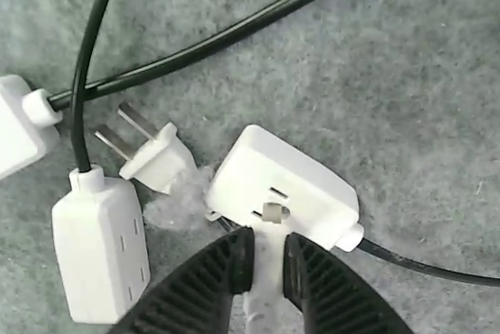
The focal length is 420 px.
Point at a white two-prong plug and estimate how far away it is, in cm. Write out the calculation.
Position in the image: (163, 158)
Endpoints: (119, 172), (173, 124)
Size in pixels = sqrt((173 - 119)^2 + (172 - 124)^2) = 72 px
Actual size ≈ 2.6 cm
Depth = focal length * actual size / size in pixels = 420 * 2.6 / 72 = 15.2 cm
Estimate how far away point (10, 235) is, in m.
0.173
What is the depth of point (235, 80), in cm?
14.4
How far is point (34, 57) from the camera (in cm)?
14.1
